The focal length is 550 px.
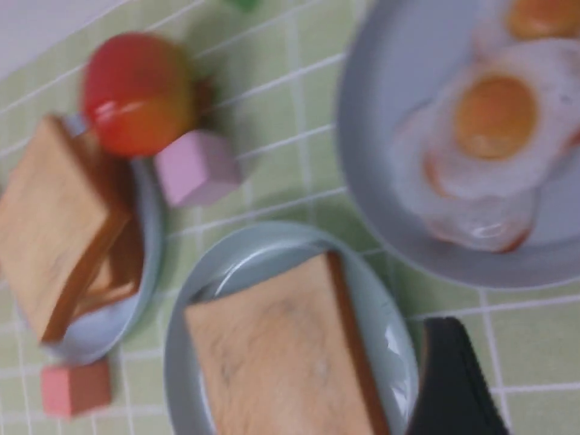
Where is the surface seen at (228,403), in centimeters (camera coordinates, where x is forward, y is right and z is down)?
(34.4, -3.8, 11.6)

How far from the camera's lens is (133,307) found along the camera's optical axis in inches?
16.70

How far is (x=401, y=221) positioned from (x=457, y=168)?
0.145 ft

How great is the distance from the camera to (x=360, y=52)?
30.6 centimetres

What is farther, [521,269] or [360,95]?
[360,95]

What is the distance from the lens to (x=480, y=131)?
25.7 cm

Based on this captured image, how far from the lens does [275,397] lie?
32.3 cm

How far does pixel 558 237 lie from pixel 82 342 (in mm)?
366

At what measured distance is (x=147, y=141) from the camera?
1.164 ft

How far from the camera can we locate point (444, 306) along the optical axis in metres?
0.28

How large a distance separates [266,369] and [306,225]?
0.09 m

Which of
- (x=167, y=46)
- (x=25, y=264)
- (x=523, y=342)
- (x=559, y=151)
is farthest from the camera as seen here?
(x=25, y=264)

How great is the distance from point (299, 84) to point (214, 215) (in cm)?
10.7

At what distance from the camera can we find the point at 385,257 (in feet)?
1.00

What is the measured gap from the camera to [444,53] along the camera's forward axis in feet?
0.94

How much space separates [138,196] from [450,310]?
251 millimetres

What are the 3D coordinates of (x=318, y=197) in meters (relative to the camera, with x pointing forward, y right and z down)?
(0.334, 0.017, -0.012)

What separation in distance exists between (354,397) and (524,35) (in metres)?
0.20

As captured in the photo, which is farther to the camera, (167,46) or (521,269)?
(167,46)

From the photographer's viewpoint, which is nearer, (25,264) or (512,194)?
(512,194)

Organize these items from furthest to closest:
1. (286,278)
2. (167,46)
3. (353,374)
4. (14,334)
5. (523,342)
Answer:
(14,334) → (167,46) → (286,278) → (353,374) → (523,342)

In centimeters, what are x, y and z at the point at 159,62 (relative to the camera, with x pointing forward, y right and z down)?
(34.4, -7.9, -9.4)

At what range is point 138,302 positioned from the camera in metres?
0.40
